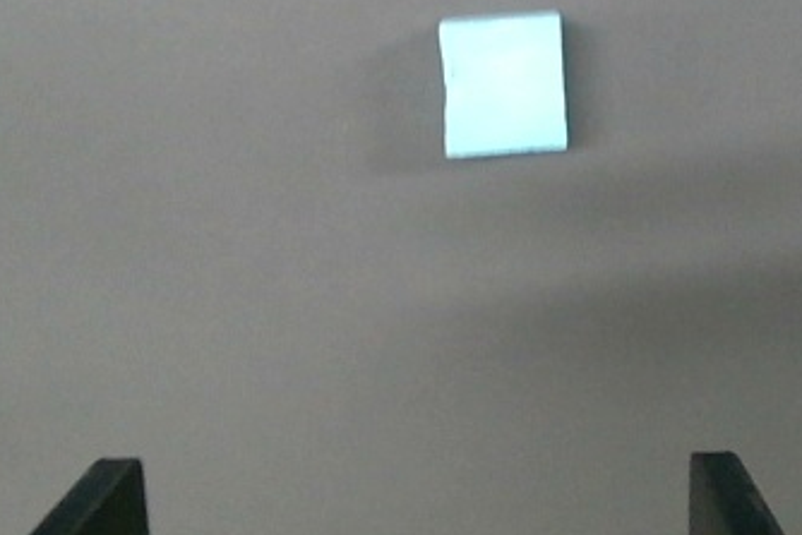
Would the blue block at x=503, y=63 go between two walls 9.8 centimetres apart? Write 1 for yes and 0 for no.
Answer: 1
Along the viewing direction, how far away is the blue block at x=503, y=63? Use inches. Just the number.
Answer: 17.2
